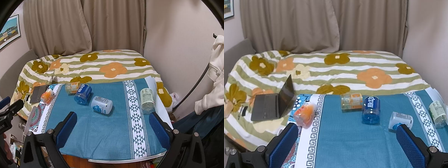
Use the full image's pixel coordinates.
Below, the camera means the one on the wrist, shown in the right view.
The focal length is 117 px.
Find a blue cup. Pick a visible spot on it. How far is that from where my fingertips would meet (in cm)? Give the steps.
Where the fingertips would meet: pixel (347, 121), depth: about 13.1 cm
Blue cup: pixel (371, 112), depth: about 37.1 cm
Ahead = object depth - fingertip depth = 37.1 - 13.1 = 24.0 cm
Right of the fingertips: about 7.7 cm
Down from the fingertips: about 3.5 cm
Distance = sqrt(ahead^2 + right^2 + down^2) = sqrt(24.0^2 + 7.7^2 + 3.5^2) = 25.4 cm
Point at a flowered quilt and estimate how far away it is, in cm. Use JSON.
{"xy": [348, 73], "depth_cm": 98.9}
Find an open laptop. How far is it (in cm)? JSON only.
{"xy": [273, 105], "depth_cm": 70.2}
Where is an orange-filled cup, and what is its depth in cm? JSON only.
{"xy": [305, 114], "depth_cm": 37.0}
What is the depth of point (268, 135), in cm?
52.2
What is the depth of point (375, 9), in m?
1.171
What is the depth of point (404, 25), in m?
1.213
